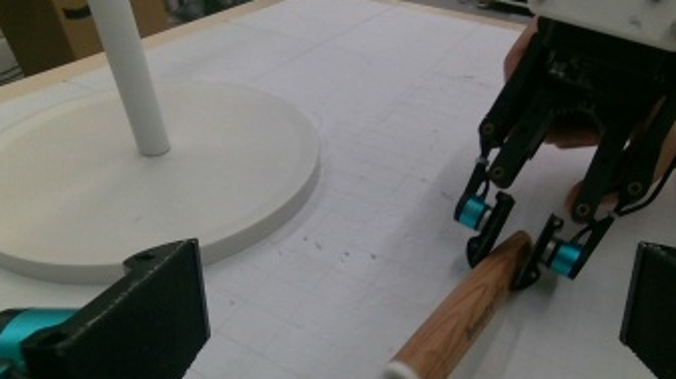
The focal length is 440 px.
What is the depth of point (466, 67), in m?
0.451
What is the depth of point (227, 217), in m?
0.235
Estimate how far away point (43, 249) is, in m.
0.209
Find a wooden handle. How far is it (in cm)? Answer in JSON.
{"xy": [440, 341], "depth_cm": 16.8}
